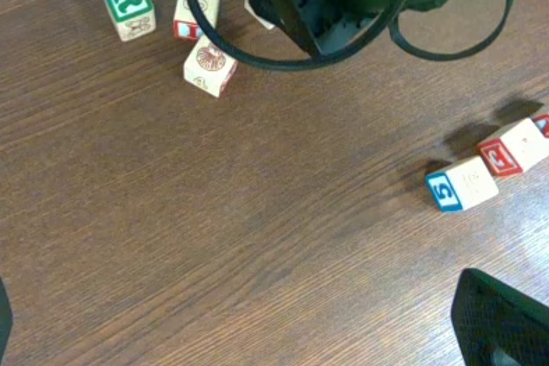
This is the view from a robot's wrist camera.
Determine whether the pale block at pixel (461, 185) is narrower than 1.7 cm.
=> No.
